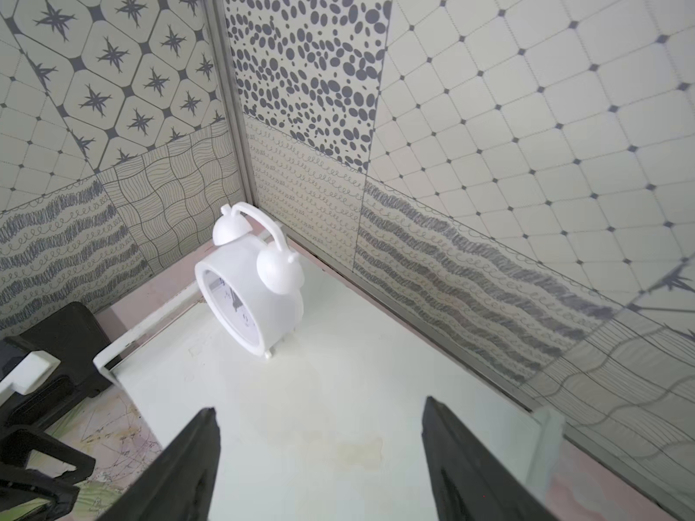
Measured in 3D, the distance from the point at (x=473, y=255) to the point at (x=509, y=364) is 236 millimeters.
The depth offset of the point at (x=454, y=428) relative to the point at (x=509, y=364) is -516 millimeters.
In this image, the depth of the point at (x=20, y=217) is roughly 458 millimeters.
